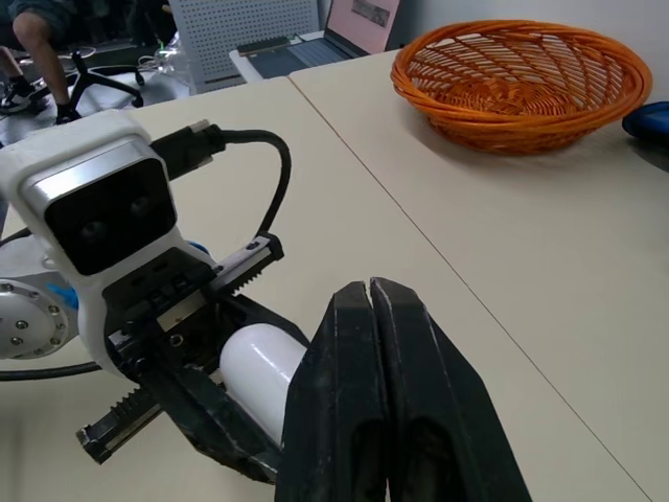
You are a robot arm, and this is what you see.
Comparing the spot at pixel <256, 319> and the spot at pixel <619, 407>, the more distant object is the spot at pixel <619, 407>.
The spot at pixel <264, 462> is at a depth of 4.0 inches.
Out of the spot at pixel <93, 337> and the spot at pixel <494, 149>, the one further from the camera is the spot at pixel <494, 149>.
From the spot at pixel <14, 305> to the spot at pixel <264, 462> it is 7.0 inches.
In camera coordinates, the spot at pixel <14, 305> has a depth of 8.0 inches.
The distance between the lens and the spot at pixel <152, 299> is 6.1 inches.
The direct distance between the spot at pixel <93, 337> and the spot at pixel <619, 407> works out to 12.6 inches.
